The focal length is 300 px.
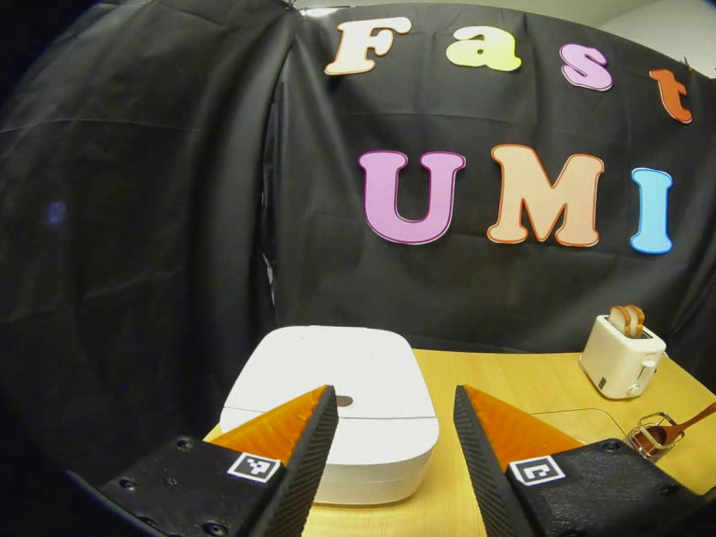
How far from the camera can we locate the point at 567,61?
0.49 metres

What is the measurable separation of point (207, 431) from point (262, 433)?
0.84 m

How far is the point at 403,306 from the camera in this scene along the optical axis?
0.81m

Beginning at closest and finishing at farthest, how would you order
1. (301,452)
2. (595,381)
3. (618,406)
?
(301,452), (618,406), (595,381)

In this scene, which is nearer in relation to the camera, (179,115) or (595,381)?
(595,381)

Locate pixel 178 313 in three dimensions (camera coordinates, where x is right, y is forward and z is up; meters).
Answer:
(-0.433, 0.616, -0.122)

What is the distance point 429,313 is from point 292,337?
1.523 feet

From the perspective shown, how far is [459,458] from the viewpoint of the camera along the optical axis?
351mm

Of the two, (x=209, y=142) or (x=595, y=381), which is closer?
(x=595, y=381)

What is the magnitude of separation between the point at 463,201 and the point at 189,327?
2.564 feet

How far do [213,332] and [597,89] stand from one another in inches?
52.50

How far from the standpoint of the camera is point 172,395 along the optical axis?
57.1 centimetres

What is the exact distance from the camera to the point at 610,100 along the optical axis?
1.547 feet

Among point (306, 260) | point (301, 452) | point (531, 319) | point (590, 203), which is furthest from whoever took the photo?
point (306, 260)

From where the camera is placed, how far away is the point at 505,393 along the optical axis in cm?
51.3

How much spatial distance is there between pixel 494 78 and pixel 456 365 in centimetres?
87.2

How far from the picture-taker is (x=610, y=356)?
0.41 metres

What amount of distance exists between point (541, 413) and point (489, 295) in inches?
15.10

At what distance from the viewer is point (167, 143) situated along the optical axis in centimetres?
50.8

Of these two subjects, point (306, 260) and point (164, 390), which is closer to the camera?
point (164, 390)

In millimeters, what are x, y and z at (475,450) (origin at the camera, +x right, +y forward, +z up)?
(42, 88, -81)

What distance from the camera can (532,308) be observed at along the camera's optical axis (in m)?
0.69

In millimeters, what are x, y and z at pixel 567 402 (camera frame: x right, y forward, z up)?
(412, 439, -322)
